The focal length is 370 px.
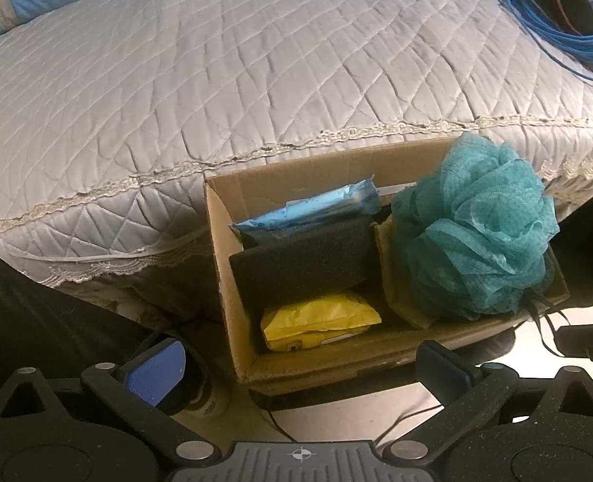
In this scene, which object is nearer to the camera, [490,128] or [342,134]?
[342,134]

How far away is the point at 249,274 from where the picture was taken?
257 mm

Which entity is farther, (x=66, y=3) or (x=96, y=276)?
(x=66, y=3)

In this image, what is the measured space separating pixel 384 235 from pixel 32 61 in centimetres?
58.4

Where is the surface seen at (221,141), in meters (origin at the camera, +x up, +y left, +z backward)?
(0.092, 0.068, -0.320)

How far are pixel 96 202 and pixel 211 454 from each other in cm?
31.5

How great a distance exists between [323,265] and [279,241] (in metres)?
0.035

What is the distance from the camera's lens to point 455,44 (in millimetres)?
397

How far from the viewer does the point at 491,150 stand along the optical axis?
21.3cm

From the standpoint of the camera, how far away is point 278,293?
25.5 centimetres

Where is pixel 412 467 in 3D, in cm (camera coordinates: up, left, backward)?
(-3.9, -2.0, -5.1)

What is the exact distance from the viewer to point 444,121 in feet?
1.154

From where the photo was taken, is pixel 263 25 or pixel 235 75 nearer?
pixel 235 75

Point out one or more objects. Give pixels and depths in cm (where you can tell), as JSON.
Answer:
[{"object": "grey quilted bedspread", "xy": [255, 71], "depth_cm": 35.8}, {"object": "teal mesh bath pouf", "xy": [474, 232]}, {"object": "light blue packet", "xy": [309, 212], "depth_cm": 28.0}, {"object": "black foam sponge", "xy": [304, 261], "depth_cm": 25.1}, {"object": "cardboard box", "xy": [219, 246], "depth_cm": 25.3}, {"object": "yellow packet", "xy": [318, 319], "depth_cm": 25.3}]

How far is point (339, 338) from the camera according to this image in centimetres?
25.6

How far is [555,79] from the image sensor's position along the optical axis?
0.392m

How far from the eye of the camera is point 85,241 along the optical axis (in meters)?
0.320

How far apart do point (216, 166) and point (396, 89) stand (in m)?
0.204
